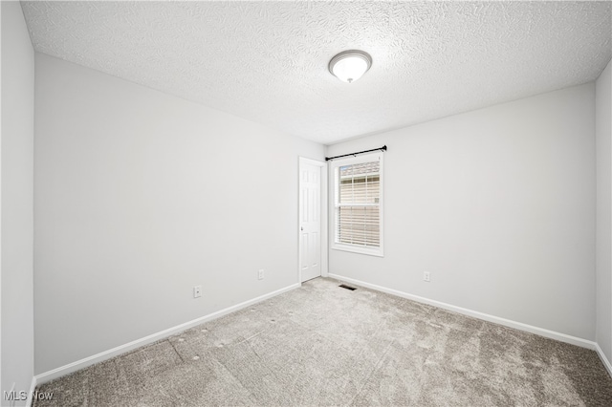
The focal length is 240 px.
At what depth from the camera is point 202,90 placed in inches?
94.8

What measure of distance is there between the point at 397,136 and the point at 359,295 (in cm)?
246

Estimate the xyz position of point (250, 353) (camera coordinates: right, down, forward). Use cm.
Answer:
(-51, 136, 215)

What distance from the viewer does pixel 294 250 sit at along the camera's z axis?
3.85m

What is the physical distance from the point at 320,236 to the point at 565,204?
318 centimetres

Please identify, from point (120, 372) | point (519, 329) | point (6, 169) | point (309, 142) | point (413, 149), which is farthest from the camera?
point (309, 142)

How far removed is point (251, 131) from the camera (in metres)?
3.23

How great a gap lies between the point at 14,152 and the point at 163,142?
3.75ft

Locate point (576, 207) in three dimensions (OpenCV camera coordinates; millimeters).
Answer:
(2634, 42, 2305)

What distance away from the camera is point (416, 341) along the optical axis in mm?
2332

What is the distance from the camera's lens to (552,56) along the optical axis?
1.86m

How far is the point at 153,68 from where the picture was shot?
80.4 inches

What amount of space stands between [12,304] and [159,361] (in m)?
1.13

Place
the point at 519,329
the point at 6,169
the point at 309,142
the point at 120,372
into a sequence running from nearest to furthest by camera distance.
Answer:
1. the point at 6,169
2. the point at 120,372
3. the point at 519,329
4. the point at 309,142

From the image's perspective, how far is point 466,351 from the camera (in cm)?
218

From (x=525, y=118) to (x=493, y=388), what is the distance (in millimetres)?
2612

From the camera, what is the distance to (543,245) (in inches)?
96.7

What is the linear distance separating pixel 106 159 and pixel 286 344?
2363 millimetres

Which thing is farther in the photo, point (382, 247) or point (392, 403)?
point (382, 247)

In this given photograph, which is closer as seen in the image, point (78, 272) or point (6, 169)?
point (6, 169)

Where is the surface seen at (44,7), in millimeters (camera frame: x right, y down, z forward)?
(-1563, -1175, 1413)

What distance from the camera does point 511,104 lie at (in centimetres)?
264

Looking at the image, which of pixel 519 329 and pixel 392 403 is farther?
pixel 519 329
